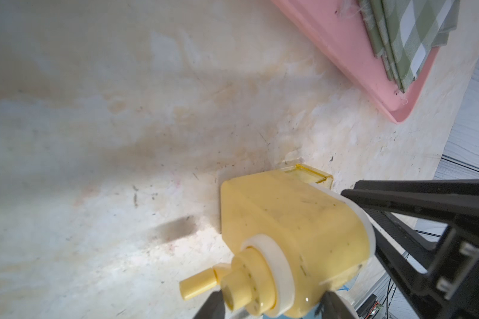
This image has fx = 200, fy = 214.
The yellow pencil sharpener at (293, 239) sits three centimetres from the gripper's fingertips.
